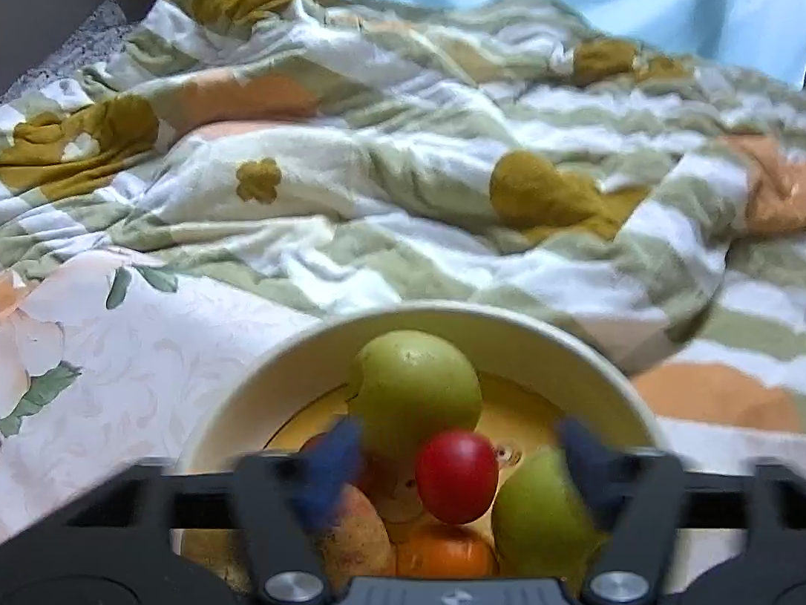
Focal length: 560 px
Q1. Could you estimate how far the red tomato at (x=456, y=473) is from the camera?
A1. 162 millimetres

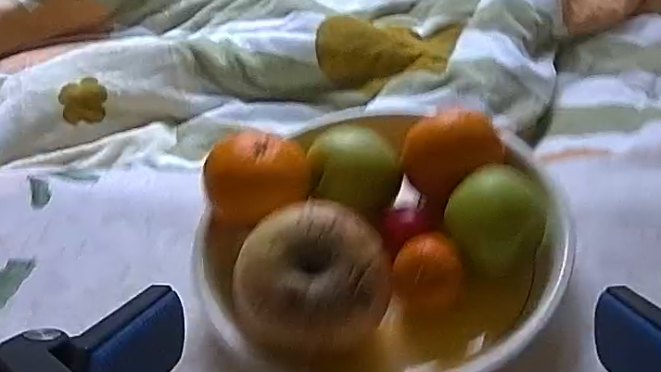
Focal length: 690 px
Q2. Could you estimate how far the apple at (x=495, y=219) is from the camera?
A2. 337 millimetres

